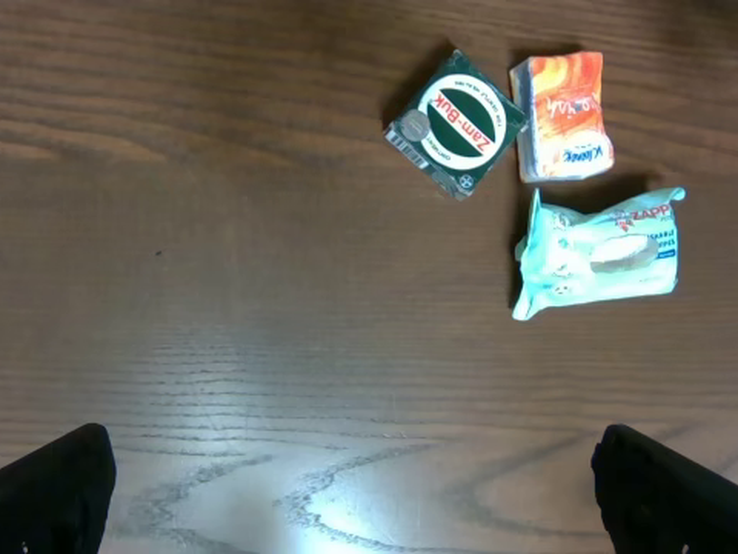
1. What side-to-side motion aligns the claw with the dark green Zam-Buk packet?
Just about 62 millimetres to the right.
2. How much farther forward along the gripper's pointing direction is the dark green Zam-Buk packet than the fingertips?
Around 234 millimetres to go.
